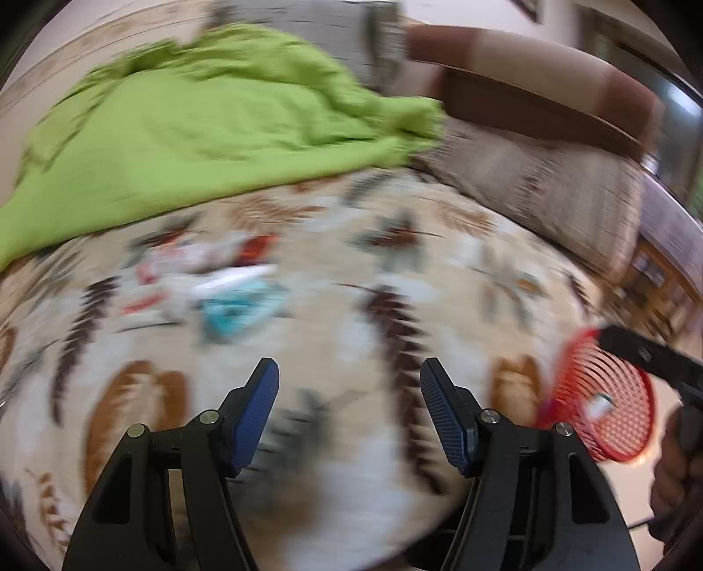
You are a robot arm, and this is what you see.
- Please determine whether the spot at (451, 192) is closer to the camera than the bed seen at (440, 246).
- nope
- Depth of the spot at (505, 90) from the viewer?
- About 54.3 cm from the camera.
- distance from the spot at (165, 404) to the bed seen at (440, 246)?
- Around 41.0 cm, point to point.
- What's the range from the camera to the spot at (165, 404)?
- Maybe 18.4 cm.
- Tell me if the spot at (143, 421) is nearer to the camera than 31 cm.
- yep
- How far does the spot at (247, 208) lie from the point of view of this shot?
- Somewhere near 43.6 cm.
